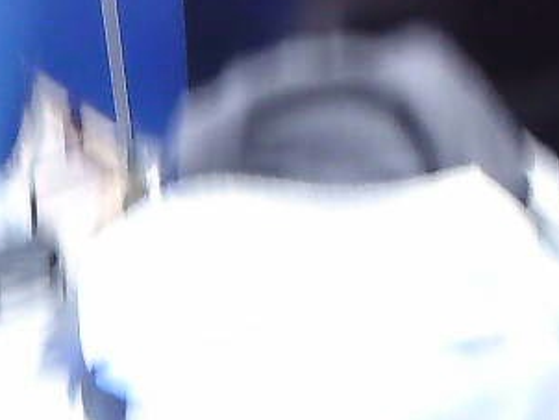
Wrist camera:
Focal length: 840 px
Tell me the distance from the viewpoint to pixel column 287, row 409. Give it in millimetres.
Around 394 millimetres.
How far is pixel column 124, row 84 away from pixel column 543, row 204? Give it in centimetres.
Around 67.5 centimetres.
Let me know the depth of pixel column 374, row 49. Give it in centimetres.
Around 64.3 centimetres.
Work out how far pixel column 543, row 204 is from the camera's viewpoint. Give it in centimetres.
Around 48.5 centimetres.
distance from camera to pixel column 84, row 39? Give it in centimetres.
Around 96.6 centimetres.
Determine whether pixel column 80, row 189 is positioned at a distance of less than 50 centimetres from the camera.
No.
